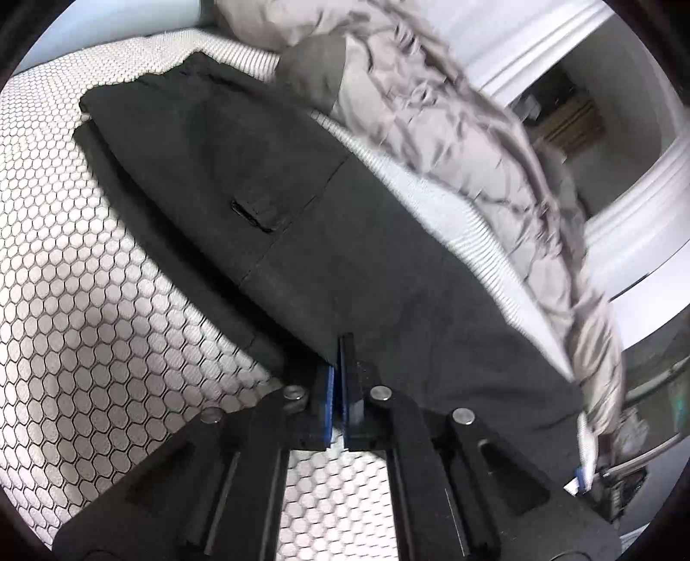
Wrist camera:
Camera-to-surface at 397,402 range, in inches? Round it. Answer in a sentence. Along the camera's viewing axis, the surface at 397,402 is 3 inches out.
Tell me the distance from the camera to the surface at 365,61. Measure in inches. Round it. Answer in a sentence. The surface at 365,61 appears at a camera distance of 13 inches.
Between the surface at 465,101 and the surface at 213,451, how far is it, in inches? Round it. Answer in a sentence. The surface at 213,451 and the surface at 465,101 sit about 29 inches from each other.
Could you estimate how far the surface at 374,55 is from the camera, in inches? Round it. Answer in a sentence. Along the camera's viewing axis, the surface at 374,55 is 13 inches out.
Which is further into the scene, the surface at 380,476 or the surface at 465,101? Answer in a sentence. Depth comparison of the surface at 380,476 and the surface at 465,101: the farther is the surface at 465,101.
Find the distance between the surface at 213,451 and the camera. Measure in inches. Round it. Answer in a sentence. Along the camera's viewing axis, the surface at 213,451 is 2 inches out.
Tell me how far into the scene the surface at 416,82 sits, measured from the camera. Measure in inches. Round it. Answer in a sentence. From the lens, the surface at 416,82 is about 16 inches away.
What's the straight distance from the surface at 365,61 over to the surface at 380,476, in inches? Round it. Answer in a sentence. The distance separating the surface at 365,61 and the surface at 380,476 is roughly 20 inches.
